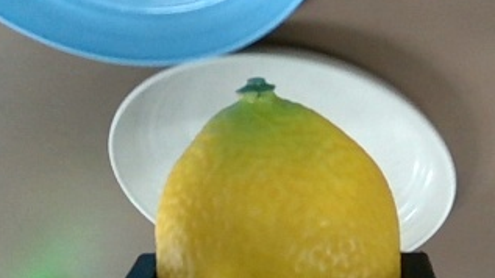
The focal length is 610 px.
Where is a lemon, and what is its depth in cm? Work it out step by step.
Pixel: (277, 213)
Edges: (158, 255), (399, 251)
Span in pixels = sqrt((399 - 158)^2 + (255 - 251)^2) = 241 px
Physical span: about 5.7 cm
Depth = focal length * physical span / span in pixels = 610 * 5.7 / 241 = 14.4 cm
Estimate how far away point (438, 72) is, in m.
0.31
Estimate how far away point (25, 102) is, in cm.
36.0
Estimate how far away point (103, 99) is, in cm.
34.9
